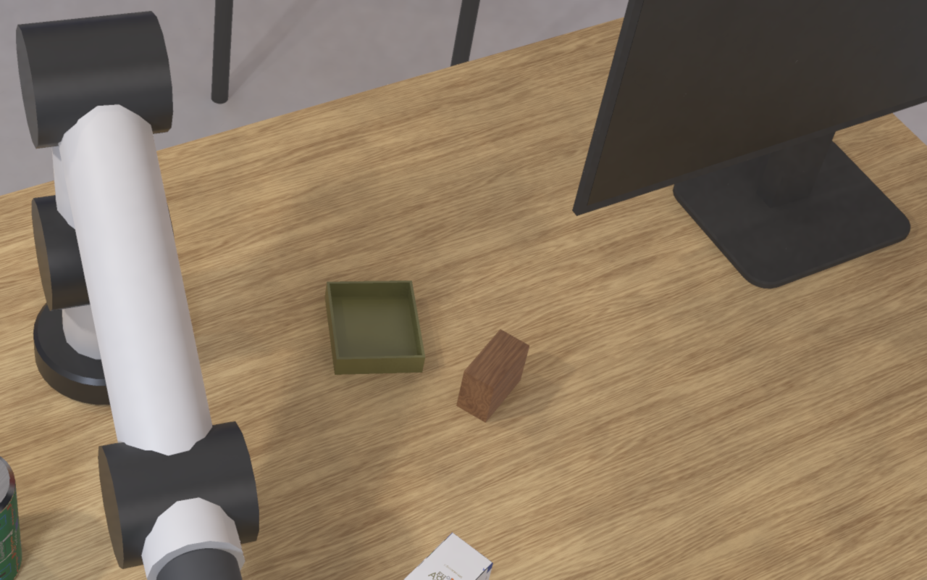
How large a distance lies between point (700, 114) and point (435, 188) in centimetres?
31.1

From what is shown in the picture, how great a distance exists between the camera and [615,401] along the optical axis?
1566 millimetres

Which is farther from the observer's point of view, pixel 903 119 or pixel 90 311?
pixel 903 119

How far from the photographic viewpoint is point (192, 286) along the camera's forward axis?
5.205 feet

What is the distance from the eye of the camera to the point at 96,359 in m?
1.466

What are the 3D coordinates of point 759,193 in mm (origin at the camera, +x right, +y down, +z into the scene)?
(314, -103, 1771)

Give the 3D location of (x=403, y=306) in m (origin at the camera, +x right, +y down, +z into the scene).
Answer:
(-0.057, 0.016, 1.604)

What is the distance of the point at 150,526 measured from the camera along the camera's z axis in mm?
1238

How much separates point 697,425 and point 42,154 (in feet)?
4.584

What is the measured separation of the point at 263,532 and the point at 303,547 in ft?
0.118

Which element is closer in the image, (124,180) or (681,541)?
(124,180)

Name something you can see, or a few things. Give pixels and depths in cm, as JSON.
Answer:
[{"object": "block", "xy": [492, 375], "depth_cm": 149.9}, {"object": "monitor", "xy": [752, 104], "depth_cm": 158.3}]

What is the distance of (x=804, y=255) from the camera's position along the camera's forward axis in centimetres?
172.2

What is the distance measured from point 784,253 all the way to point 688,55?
1.077 ft

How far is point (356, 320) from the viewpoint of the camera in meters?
1.583

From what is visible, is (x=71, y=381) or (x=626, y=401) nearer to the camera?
(x=71, y=381)

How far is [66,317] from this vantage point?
1450mm

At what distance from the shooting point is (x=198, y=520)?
4.047 ft
